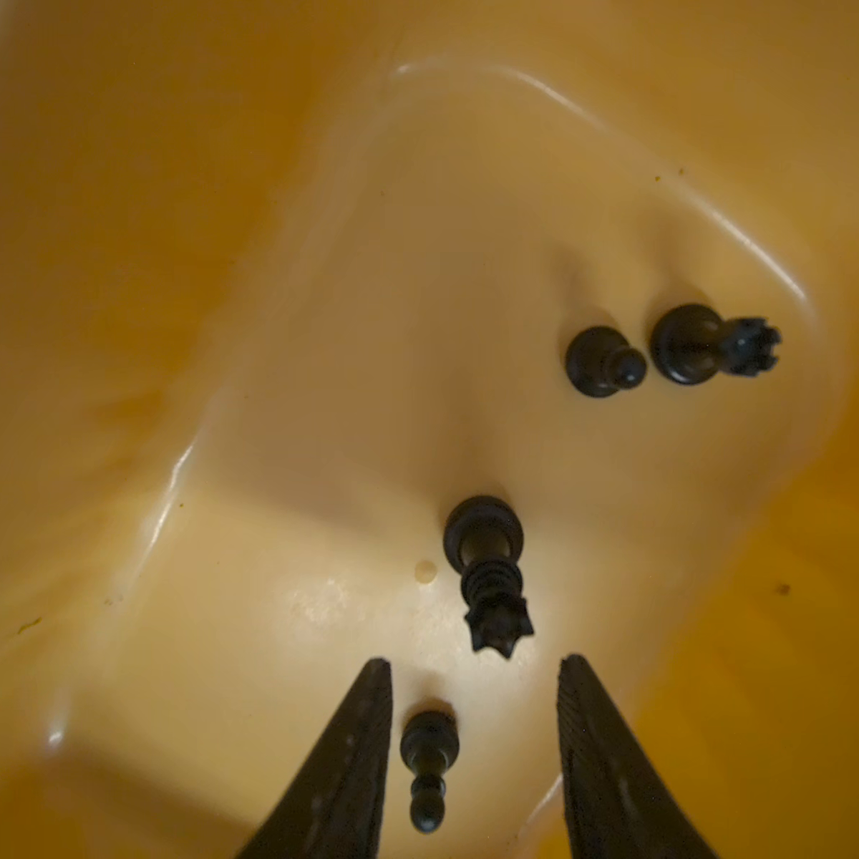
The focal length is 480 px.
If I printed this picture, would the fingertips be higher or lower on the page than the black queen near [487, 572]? In the picture, the fingertips appear lower than the black queen near [487, 572].
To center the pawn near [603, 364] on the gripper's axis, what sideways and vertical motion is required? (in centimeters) The sideways and vertical offset from the gripper's axis to the pawn near [603, 364] is 2.7 centimeters right and 5.1 centimeters up.
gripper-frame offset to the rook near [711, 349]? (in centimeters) The gripper should go 4.9 centimeters right, 5.4 centimeters up and 3.3 centimeters forward.
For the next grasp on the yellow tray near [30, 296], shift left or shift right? I'd say left.
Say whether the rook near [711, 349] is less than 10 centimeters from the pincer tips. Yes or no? Yes.
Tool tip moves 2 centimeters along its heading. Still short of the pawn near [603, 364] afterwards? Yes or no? Yes.
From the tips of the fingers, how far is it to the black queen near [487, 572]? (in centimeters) It's 2.1 centimeters.
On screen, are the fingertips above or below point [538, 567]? In the picture, the fingertips are below point [538, 567].
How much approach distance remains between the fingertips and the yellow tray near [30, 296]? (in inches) Still 0.2 inches.
